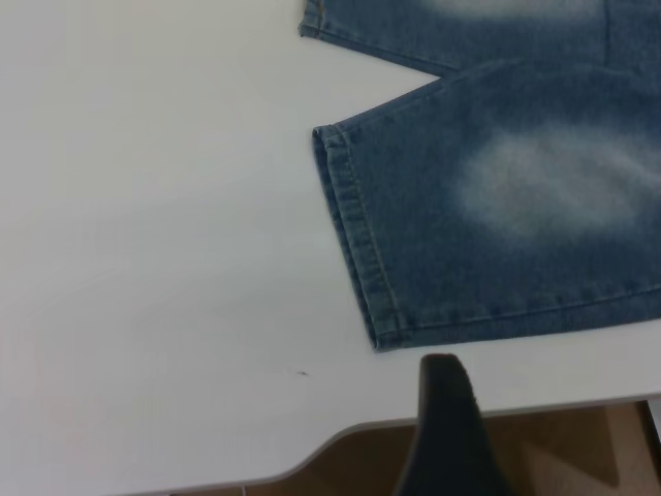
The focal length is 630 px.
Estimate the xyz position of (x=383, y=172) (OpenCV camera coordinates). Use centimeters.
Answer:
(3.4, -6.1, 46.4)

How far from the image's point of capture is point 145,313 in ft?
1.36

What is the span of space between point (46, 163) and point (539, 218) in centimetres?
36.3

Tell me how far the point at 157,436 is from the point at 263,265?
0.13 metres

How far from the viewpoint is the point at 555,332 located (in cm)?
41.3

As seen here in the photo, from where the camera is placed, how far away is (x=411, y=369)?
398 mm

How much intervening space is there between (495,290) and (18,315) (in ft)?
1.02

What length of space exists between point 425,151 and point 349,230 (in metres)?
0.09

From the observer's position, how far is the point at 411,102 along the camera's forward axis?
1.594ft

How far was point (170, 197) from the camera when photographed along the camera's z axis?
464mm

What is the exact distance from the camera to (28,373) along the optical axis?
39.1cm

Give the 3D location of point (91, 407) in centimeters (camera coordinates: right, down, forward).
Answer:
(-14.6, 9.1, 38.0)

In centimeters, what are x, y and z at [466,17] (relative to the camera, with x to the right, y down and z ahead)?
(10.2, -18.9, 50.5)

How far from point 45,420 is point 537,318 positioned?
311 mm

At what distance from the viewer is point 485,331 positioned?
1.349 feet

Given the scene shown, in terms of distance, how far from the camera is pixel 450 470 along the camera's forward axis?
86 millimetres

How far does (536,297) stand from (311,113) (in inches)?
8.86

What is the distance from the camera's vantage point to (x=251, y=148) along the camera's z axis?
48.9 centimetres
